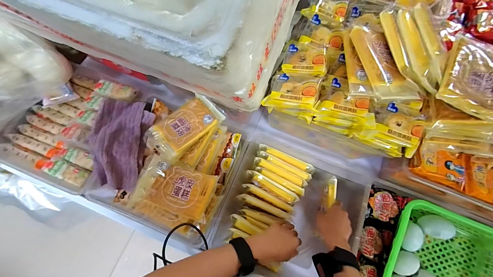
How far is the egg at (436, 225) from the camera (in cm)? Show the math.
Edges: (417, 219), (455, 234)
Actual size ≈ 8.8 cm
Size in the image = sqrt((455 - 417)^2 + (234 - 219)^2) = 41 px
Focal length ≈ 210 px
Distance = focal length * actual size / size in the image = 210 * 8.8 / 41 = 45.1 cm
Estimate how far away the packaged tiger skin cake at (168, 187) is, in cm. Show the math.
Edges: (138, 179), (209, 204)
Actual size ≈ 15.7 cm
Size in the image = sqrt((209 - 138)^2 + (204 - 179)^2) = 75 px
Distance = focal length * actual size / size in the image = 210 * 15.7 / 75 = 44.0 cm
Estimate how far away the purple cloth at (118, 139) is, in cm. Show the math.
Edges: (137, 101), (112, 189)
Actual size ≈ 22.3 cm
Size in the image = sqrt((137 - 112)^2 + (189 - 101)^2) = 91 px
Distance = focal length * actual size / size in the image = 210 * 22.3 / 91 = 51.5 cm
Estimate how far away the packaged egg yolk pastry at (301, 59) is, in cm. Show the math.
Edges: (280, 66), (327, 66)
Actual size ≈ 9.2 cm
Size in the image = 327 - 280 = 47 px
Distance = focal length * actual size / size in the image = 210 * 9.2 / 47 = 41.1 cm
